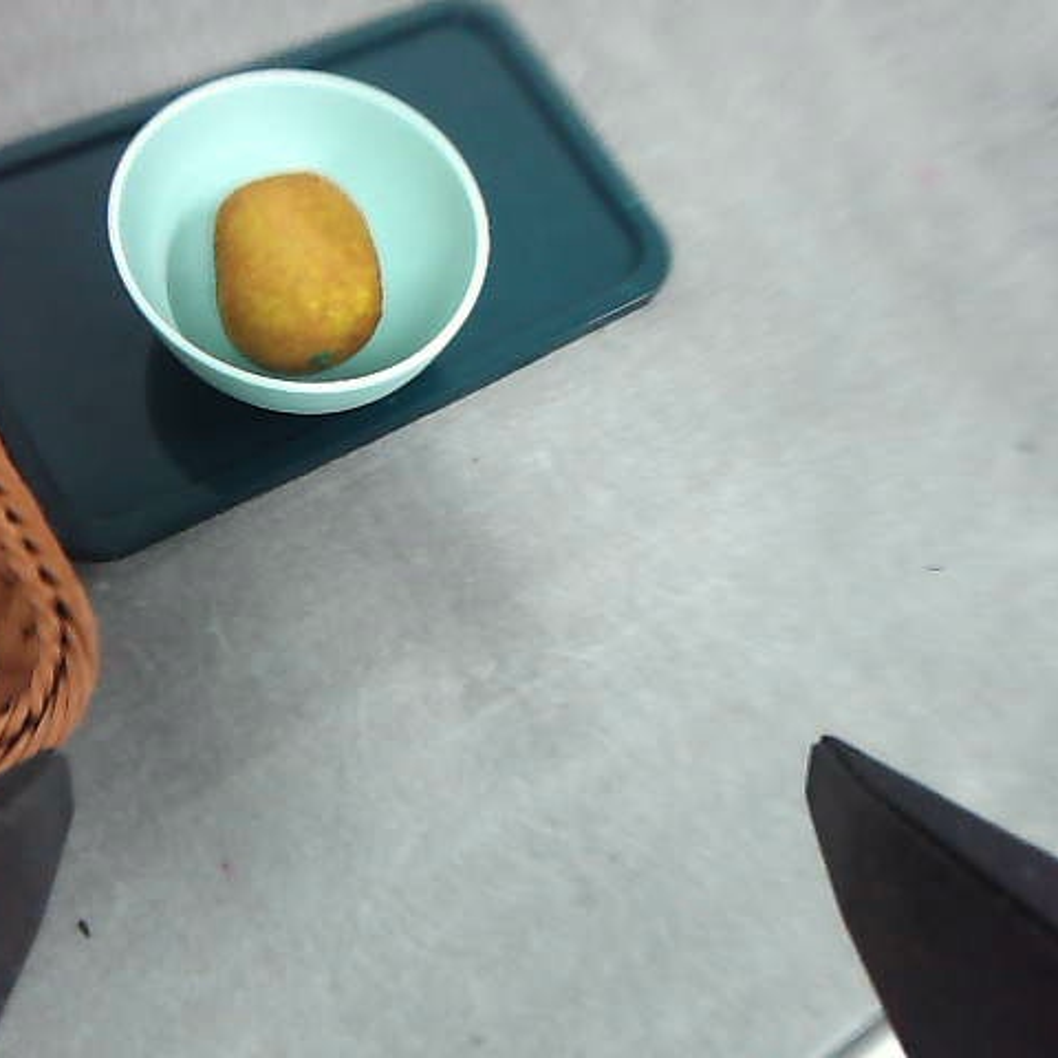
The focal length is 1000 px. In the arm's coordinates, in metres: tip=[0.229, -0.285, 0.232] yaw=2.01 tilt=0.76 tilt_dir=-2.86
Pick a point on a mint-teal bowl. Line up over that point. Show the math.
Mint-teal bowl: at (428, 155)
Spot straight below the gripper: (354, 878)
Gap right in the picture ≈ 0.017 m
Gap up in the picture ≈ 0.237 m
Picture right, in the arm's axes = (cos(yaw), sin(yaw)) = (cos(2.01), sin(2.01)) = (-0.425, 0.905)
Picture up, in the arm's axes = (-sin(yaw), cos(yaw)) = (-0.905, -0.425)
Move = gap right × picture right + gap up × picture up = 0.017 × (-0.425, 0.905) + 0.237 × (-0.905, -0.425) = (-0.222, -0.085) m
Target = tip + move = (0.229, -0.285) + (-0.222, -0.085) = (0.007, -0.370) m
Distance to move = √((-0.222)² + (-0.085)²) = 0.238 m
Lined up before moving (within 0.02 m)? 0.238 ≥ 0.02, so no
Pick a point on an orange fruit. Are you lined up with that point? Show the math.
Orange fruit: at (298, 270)
Spot straight below the gripper: (354, 878)
Gap right in the picture ≈ -0.026 m
Gap up in the picture ≈ 0.187 m
Picture right, in the arm's axes = (cos(yaw), sin(yaw)) = (cos(2.01), sin(2.01)) = (-0.425, 0.905)
Picture up, in the arm's axes = (-sin(yaw), cos(yaw)) = (-0.905, -0.425)
Move = gap right × picture right + gap up × picture up = -0.026 × (-0.425, 0.905) + 0.187 × (-0.905, -0.425) = (-0.158, -0.103) m
Target = tip + move = (0.229, -0.285) + (-0.158, -0.103) = (0.071, -0.388) m
Distance to move = √((-0.158)² + (-0.103)²) = 0.189 m
Lined up (within 0.02 m)? 0.189 ≥ 0.02, so no
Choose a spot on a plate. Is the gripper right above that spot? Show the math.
Plate: at (583, 210)
Spot straight below the gripper: (354, 878)
Gap right in the picture ≈ 0.086 m
Gap up in the picture ≈ 0.258 m
Picture right, in the arm's axes = (cos(yaw), sin(yaw)) = (cos(2.01), sin(2.01)) = (-0.425, 0.905)
Picture up, in the arm's axes = (-sin(yaw), cos(yaw)) = (-0.905, -0.425)
Move = gap right × picture right + gap up × picture up = 0.086 × (-0.425, 0.905) + 0.258 × (-0.905, -0.425) = (-0.270, -0.032) m
Target = tip + move = (0.229, -0.285) + (-0.270, -0.032) = (-0.041, -0.317) m
Distance to move = √((-0.270)² + (-0.032)²) = 0.272 m
Lined up (within 0.02 m)? 0.272 ≥ 0.02, so no
